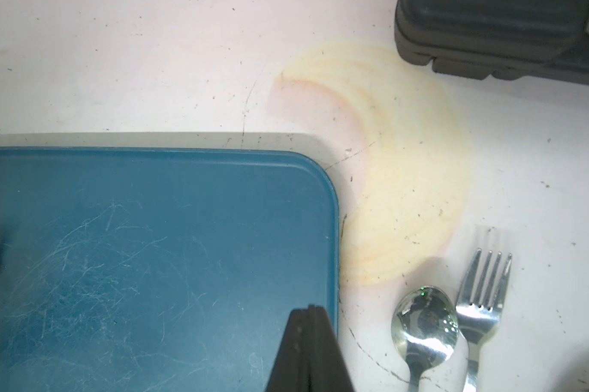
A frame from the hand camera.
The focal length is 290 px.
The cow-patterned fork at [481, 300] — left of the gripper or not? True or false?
False

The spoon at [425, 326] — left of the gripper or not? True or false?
False

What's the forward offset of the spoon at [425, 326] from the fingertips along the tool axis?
It's 0.042 m.

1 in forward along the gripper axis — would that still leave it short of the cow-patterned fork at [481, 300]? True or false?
True

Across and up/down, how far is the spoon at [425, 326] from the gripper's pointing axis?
In the gripper's own frame, pointing the fingers straight at the spoon at [425, 326] calls for a shift of 0.065 m to the right and 0.060 m down.

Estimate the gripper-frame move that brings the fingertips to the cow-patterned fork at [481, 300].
Go 0.101 m to the right, 0.055 m down and 0.054 m forward.

